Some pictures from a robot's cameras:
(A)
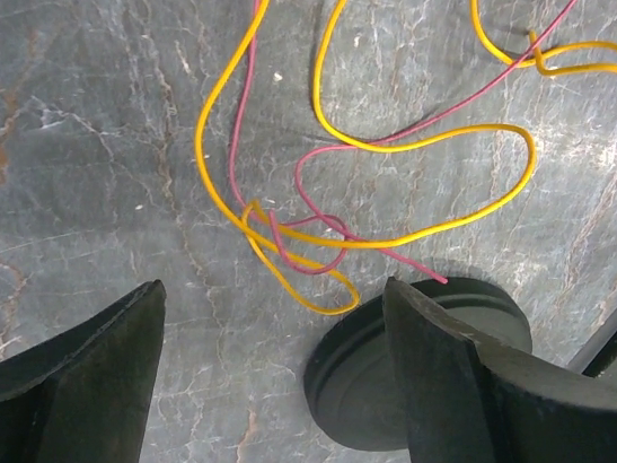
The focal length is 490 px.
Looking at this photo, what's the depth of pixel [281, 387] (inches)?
Roughly 9.5 inches
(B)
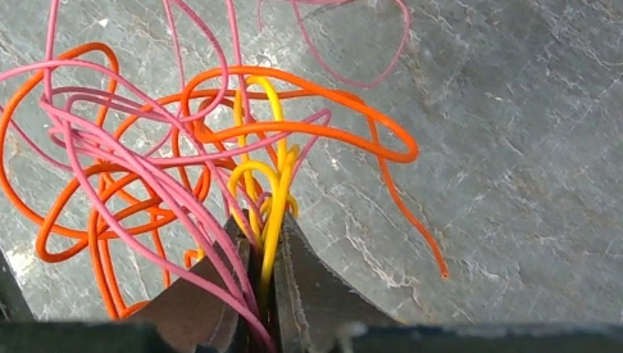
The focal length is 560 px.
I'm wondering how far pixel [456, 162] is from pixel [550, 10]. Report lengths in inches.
Roughly 3.0 inches
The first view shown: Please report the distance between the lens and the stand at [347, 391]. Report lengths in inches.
Roughly 8.8 inches
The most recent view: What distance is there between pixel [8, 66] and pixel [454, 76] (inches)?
Roughly 9.8 inches
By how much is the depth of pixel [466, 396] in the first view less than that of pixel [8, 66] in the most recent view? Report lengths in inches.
8.6 inches
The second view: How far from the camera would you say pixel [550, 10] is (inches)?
Roughly 9.8 inches
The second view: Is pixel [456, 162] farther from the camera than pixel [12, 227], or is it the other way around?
Pixel [12, 227]
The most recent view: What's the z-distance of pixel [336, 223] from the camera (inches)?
Roughly 10.5 inches
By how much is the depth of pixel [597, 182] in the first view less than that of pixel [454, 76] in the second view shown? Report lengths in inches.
1.8 inches
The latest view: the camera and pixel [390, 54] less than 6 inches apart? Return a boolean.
False
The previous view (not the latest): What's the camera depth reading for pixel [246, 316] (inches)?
Roughly 8.1 inches
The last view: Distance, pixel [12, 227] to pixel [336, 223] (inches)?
Roughly 7.4 inches
